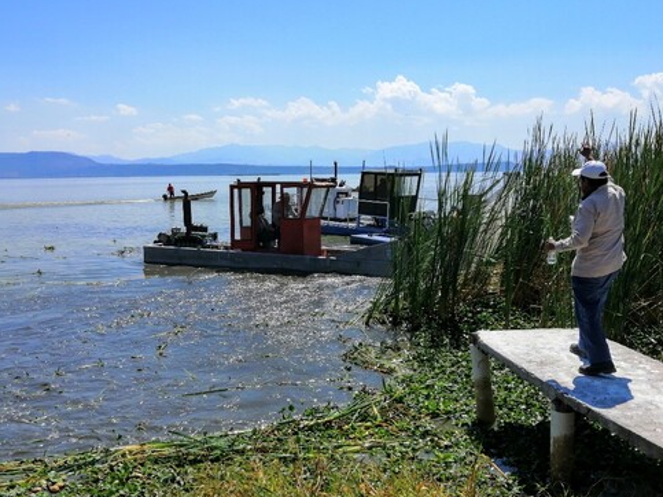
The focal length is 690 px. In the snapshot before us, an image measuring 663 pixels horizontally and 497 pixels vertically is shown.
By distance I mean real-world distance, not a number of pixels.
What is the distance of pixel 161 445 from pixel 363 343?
464 centimetres

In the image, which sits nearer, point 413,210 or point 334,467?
point 334,467

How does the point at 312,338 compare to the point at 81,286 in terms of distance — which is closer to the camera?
the point at 312,338

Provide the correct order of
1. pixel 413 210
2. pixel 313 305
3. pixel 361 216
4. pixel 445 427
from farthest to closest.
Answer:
1. pixel 361 216
2. pixel 313 305
3. pixel 413 210
4. pixel 445 427

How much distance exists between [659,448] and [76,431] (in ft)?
17.9

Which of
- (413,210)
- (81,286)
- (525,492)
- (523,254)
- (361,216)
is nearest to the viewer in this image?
(525,492)

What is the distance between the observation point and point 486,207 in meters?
10.4

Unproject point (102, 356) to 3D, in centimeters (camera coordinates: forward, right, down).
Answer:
(1019, -344, 162)

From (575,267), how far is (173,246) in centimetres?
1660

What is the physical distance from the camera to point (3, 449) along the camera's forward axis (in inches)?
258

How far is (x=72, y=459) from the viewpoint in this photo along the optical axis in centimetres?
585

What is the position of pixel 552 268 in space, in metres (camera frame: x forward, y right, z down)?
(9.43, 2.95, 0.27)

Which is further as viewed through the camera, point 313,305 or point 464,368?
point 313,305

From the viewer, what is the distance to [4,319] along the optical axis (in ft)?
43.0

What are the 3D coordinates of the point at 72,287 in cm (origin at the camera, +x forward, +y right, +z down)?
(1696, -647, 97)

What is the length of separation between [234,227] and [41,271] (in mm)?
6027

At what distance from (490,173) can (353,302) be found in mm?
4687

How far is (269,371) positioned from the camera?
9235mm

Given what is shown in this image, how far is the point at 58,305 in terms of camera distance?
14520mm

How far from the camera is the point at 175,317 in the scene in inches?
513

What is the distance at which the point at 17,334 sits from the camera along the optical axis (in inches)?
465

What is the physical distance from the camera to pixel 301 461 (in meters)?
5.25

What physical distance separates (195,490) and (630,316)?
229 inches
